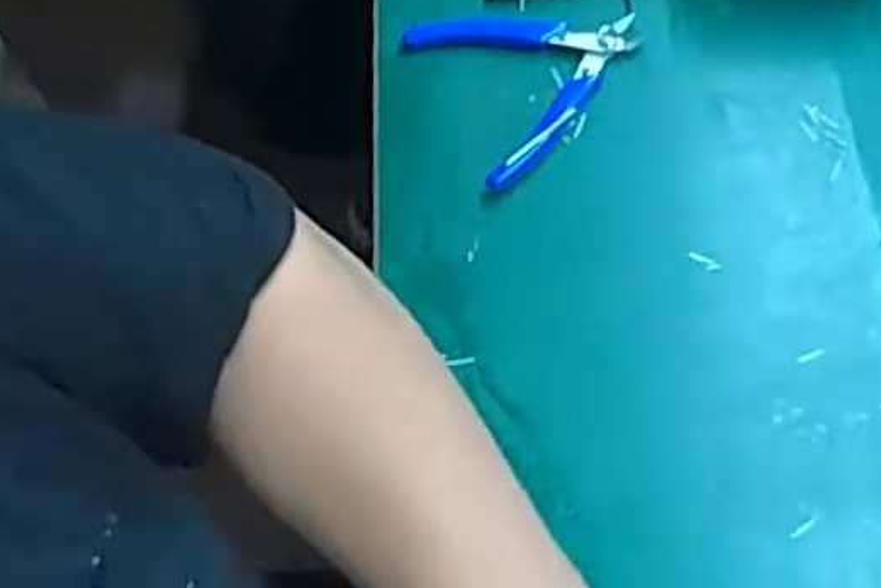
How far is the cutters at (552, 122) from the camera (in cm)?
60.4
